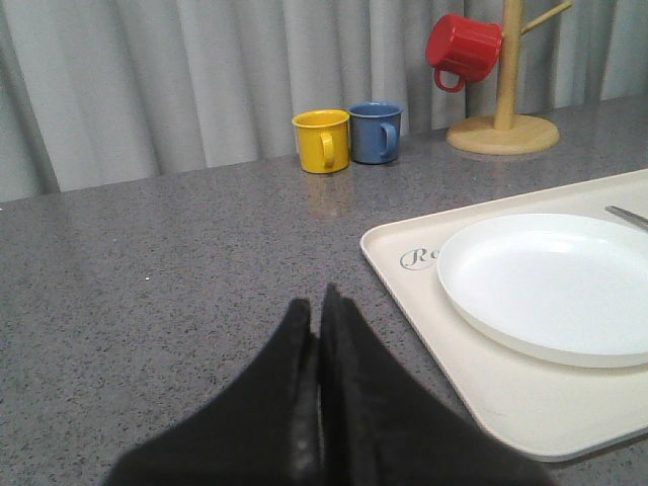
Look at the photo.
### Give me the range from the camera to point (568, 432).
27.6cm

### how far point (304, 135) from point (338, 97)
11.6cm

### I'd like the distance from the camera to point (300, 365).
8.8cm

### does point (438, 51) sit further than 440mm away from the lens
Yep

